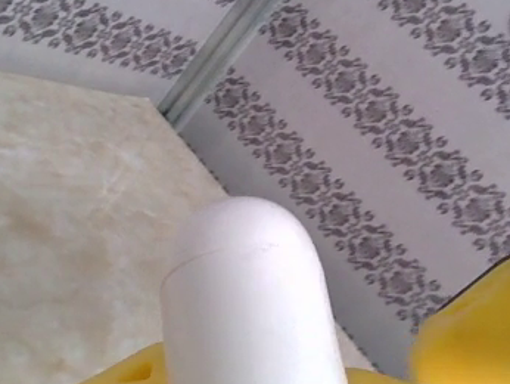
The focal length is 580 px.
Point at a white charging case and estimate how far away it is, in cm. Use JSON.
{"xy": [255, 350], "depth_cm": 6.1}
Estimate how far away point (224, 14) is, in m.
0.832
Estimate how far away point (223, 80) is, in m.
0.872
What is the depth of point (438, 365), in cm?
13.4
